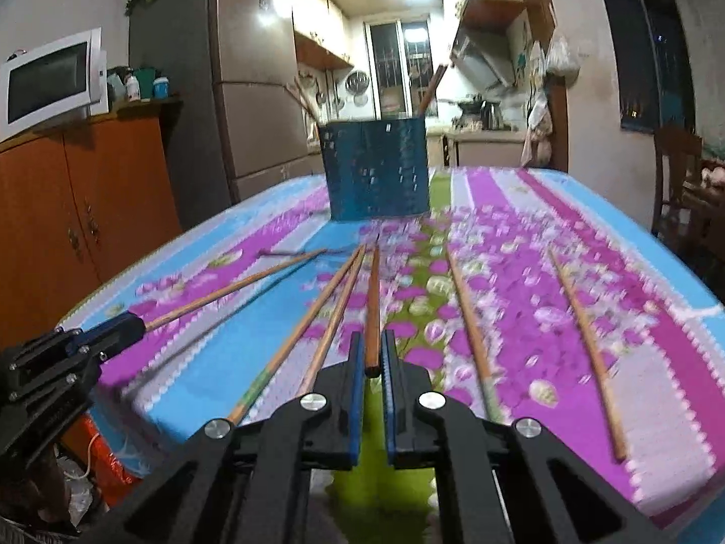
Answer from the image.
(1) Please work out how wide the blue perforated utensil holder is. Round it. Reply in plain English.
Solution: Measured across, the blue perforated utensil holder comes to 14 cm.
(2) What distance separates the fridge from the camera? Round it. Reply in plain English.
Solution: From the viewpoint of this photo, the fridge is 95 cm away.
